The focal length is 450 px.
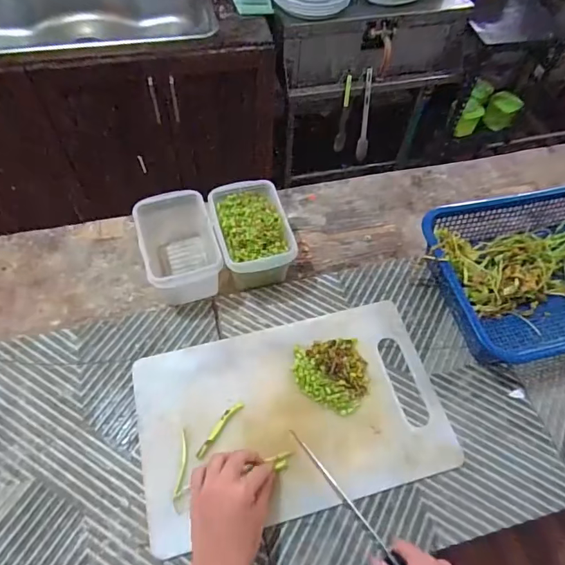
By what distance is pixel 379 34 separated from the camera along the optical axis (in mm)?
1273

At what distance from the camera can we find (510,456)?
58.5cm

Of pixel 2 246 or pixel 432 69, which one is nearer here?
pixel 2 246

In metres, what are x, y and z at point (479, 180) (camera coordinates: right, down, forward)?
(0.373, -0.193, 0.845)

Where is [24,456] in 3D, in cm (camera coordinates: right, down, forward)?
(-32.6, 22.0, 56.9)

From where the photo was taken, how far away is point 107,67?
123.7 centimetres

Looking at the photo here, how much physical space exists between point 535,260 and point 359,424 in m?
0.375

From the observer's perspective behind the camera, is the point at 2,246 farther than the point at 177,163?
No

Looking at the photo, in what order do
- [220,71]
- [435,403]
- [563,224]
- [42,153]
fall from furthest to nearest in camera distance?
1. [42,153]
2. [220,71]
3. [563,224]
4. [435,403]

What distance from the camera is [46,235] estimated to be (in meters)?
0.752

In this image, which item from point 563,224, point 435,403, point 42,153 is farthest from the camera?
point 42,153

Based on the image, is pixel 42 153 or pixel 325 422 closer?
pixel 325 422

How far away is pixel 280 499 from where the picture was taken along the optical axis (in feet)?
1.814

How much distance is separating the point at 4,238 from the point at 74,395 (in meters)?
0.321

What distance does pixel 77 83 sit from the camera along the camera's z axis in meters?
1.266

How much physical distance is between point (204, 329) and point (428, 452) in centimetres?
35.1

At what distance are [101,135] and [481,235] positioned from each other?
3.757 feet

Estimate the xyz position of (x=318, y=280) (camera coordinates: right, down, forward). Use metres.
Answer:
(0.057, -0.003, 0.714)

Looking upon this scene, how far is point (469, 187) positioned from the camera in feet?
2.714

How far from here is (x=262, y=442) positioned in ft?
1.910

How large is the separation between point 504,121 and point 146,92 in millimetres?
1194

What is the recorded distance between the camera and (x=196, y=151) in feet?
4.590

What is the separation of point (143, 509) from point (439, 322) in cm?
47.7
